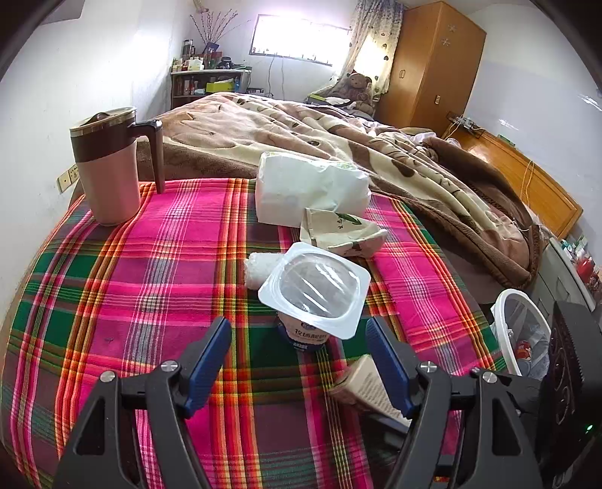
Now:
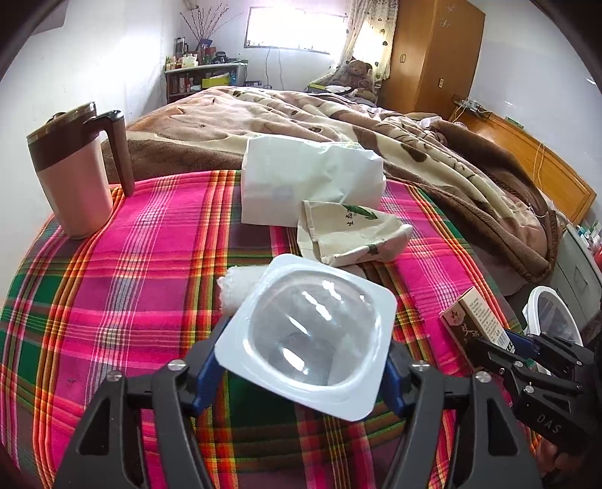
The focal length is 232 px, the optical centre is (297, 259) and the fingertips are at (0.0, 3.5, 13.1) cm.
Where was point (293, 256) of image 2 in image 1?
[304, 243]
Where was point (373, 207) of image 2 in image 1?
[359, 216]
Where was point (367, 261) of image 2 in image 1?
[352, 256]
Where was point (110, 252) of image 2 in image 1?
[145, 238]
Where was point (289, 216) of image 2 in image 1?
[294, 219]
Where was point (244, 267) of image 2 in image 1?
[263, 253]
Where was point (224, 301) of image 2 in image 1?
[249, 275]
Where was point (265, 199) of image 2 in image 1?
[276, 205]
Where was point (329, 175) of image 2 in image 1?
[325, 189]
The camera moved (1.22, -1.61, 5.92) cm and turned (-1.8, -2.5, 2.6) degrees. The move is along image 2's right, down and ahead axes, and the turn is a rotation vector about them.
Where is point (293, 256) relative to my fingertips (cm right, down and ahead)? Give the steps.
Same point in image 1: (304, 243)
Lens distortion: small
Without the rotation = (304, 243) rotated by (1.8, 2.5, -2.6) degrees = (313, 235)
Parallax in y = 235 − 256 = -21 px
Pixels from centre = 235 − 259 = -24 px
Depth = (focal length × move down − pixels from centre × move ahead) ÷ parallax = (232 × (-1.61) − (-24) × 5.92) ÷ (-21) = (-373.52 − (-142.08)) ÷ (-21) = -231.44 ÷ (-21) = 11.0 cm
Right of the camera = (x − centre x) × depth ÷ focal length = (293 − 297) × 11.0 ÷ 232 = -0.2 cm
Down from the camera = (y − centre y) × depth ÷ focal length = (256 − 259) × 11.0 ÷ 232 = -0.1 cm
Offset = (right, down, depth) − fingertips = (-0.2, -0.1, 11.0) − (0.0, 3.5, 13.1) = (-0.2, -3.6, -2.1) cm
Between the fingers? no
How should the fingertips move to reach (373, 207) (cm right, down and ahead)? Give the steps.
Same point in image 1: (359, 216)
Lens distortion: small
Without the rotation = (359, 216) rotated by (1.8, 2.5, -2.6) degrees = (368, 205)
Parallax in x = 368 − 373 = -5 px, too small to triangulate
Depth by eye ≈ 20.5 cm
Right of the camera ≈ 7.1 cm
Down from the camera ≈ -4.8 cm
Offset = (right, down, depth) − fingertips = (7.1, -4.8, 20.5) − (0.0, 3.5, 13.1) = (7.1, -8.3, 7.4) cm
Between the fingers? no
